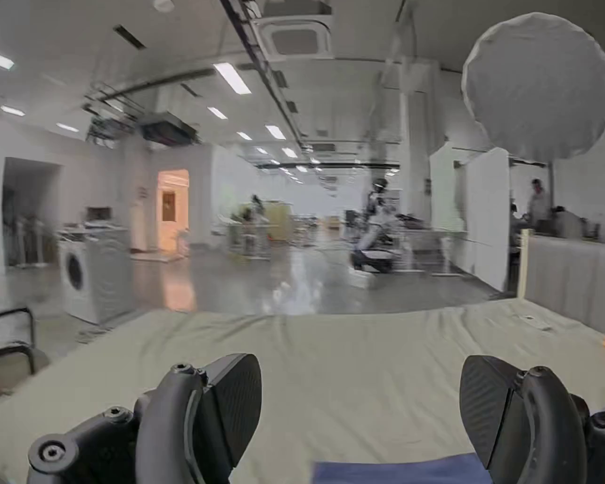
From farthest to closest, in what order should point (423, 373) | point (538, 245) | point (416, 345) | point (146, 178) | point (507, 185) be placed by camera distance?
point (146, 178) → point (507, 185) → point (538, 245) → point (416, 345) → point (423, 373)

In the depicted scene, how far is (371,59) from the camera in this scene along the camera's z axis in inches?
220.96

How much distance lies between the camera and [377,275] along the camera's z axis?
4.081 m

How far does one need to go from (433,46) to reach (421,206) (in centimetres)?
387.8

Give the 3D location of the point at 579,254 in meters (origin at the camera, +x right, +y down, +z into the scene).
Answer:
(1.105, 0.059, 0.679)

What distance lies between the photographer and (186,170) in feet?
23.078

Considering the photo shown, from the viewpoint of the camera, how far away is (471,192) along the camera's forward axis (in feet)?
10.873

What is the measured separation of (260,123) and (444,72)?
18.080 ft

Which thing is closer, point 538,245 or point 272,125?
point 538,245

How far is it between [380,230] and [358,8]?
450.7 cm

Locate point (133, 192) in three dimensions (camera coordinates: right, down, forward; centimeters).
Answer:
(-480.1, -130.8, 660.9)

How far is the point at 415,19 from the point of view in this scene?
148.83 inches

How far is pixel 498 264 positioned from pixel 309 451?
10.272ft

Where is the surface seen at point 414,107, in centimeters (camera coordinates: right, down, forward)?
(261.6, -335.9, 564.3)

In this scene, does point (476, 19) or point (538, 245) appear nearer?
point (538, 245)

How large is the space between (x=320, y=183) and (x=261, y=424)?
766.9cm

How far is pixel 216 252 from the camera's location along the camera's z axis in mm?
6803

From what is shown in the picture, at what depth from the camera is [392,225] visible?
14.272 feet

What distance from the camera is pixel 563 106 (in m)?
0.743

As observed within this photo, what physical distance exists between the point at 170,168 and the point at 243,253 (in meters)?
3.407

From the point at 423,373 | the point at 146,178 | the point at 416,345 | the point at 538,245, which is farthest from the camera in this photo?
the point at 146,178

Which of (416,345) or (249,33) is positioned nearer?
(416,345)

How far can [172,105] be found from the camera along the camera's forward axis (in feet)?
21.219
